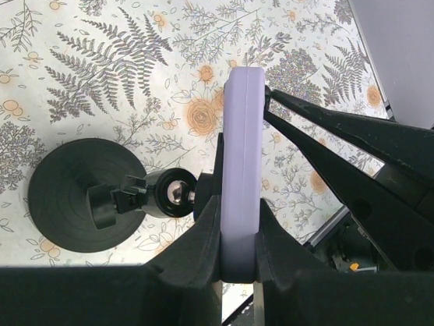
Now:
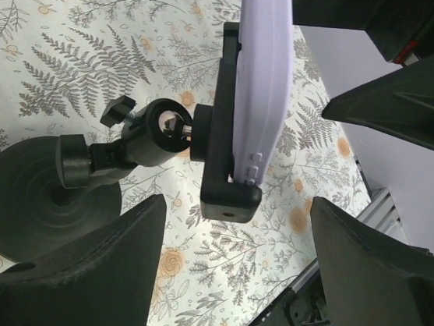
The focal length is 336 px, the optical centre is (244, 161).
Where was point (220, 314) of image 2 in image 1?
hidden
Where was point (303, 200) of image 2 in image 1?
hidden
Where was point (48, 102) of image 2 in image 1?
[74, 104]
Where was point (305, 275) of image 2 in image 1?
[324, 230]
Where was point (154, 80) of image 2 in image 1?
[171, 60]
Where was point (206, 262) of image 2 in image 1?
hidden
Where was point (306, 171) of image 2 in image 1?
hidden
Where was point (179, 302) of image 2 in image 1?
hidden
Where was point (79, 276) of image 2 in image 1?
on the gripper
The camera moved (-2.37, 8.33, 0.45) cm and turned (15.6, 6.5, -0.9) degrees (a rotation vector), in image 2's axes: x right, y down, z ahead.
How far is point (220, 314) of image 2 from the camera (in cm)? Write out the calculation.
Match in image 1: hidden, so can't triangulate
Depth by eye ~ 37.4 cm
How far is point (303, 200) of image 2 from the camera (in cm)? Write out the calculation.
Match in image 1: hidden, so can't triangulate
Depth by eye ~ 52.5 cm
